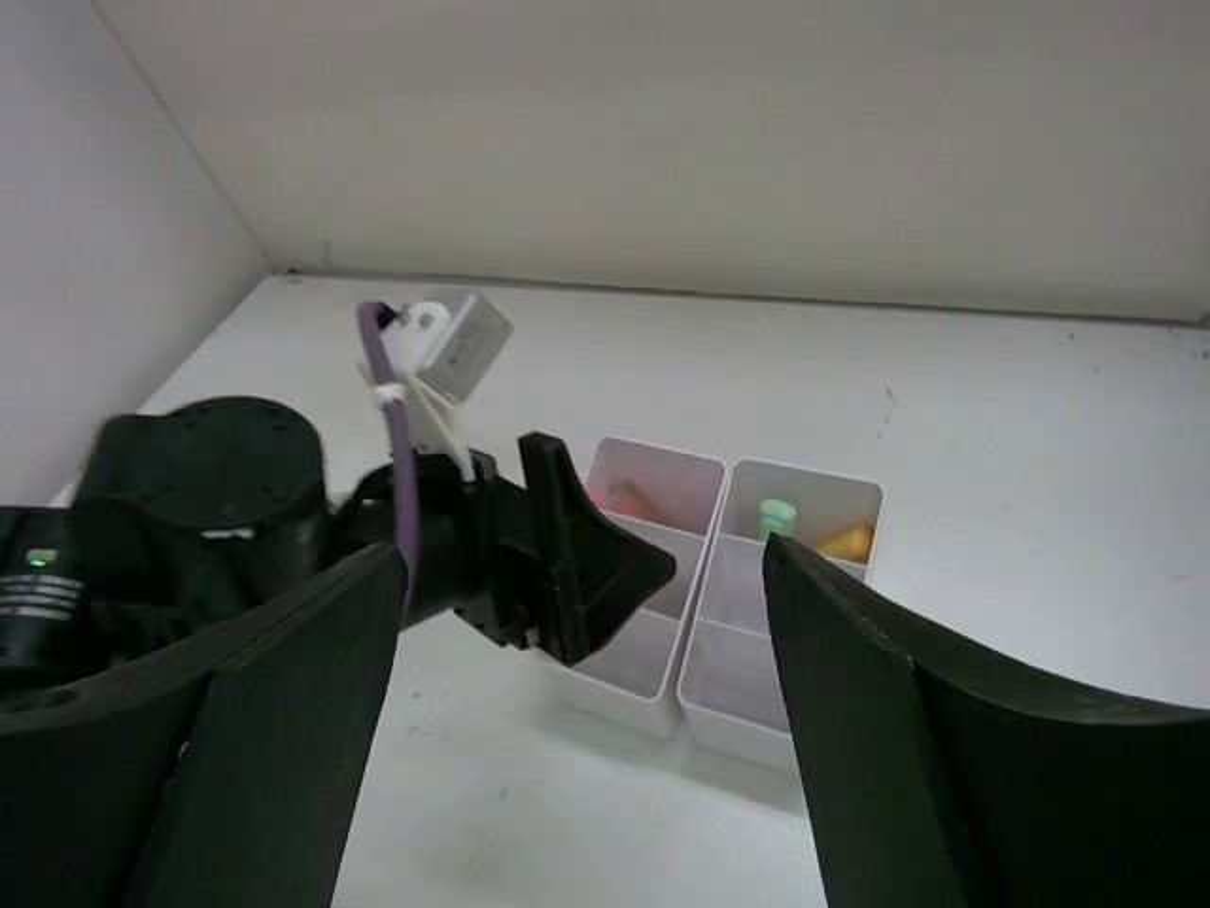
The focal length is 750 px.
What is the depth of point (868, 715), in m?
0.090
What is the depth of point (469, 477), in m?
0.303
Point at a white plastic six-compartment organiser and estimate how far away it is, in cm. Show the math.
Location: (691, 657)
Edge pixels: (684, 715), (745, 459)
Span in the image = sqrt((745 - 684)**2 + (715 - 459)**2) = 263 px
Actual span ~ 16.4 cm
Distance from the camera = focal length * actual span / span in the image = 750 * 16.4 / 263 = 46.8 cm
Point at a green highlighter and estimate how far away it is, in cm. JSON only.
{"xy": [779, 511], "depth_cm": 46.8}
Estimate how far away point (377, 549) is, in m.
0.138
